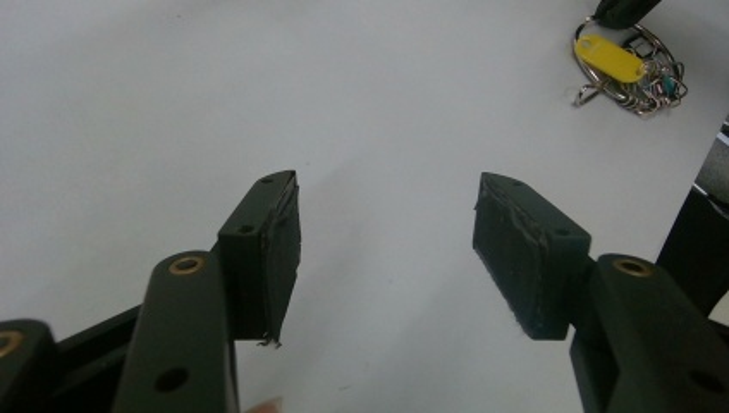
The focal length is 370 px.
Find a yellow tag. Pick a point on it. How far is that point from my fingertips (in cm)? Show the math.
Where the fingertips would meet: pixel (381, 190), depth ≈ 10.8 cm
Yellow tag: pixel (600, 54), depth ≈ 24.9 cm
Forward = object depth − fingertip depth = 24.9 − 10.8 = 14.1 cm
Right of the fingertips ≈ 15.4 cm
Down from the fingertips ≈ -9.8 cm
Straight-line distance = √(forward² + right² + down²) = √(14.1² + 15.4² + (-9.8)²) = 23.1 cm
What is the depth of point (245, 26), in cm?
19.9
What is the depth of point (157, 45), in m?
0.181
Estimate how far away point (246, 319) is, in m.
0.079
